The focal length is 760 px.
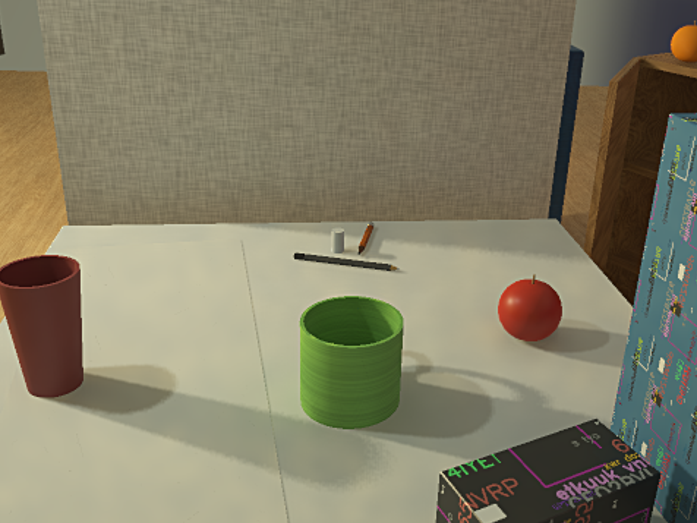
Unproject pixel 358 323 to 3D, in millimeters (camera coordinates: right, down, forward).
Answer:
(10, 58, 729)

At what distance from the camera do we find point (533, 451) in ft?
1.722

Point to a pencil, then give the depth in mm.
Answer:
(344, 261), 965 mm

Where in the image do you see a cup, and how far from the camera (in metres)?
(44, 321), 0.679 metres

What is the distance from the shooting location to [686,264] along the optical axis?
514 mm

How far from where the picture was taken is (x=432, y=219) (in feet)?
3.873

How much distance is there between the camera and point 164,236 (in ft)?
3.419

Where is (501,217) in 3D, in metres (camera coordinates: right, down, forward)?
(0.243, -0.070, 1.189)

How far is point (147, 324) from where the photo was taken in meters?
0.834

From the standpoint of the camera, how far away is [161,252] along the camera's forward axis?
3.265 feet

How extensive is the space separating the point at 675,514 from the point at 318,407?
30.5 centimetres

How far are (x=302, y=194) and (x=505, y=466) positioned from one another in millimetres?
699

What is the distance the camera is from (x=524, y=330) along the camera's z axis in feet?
2.549

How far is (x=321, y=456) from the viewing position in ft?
2.108
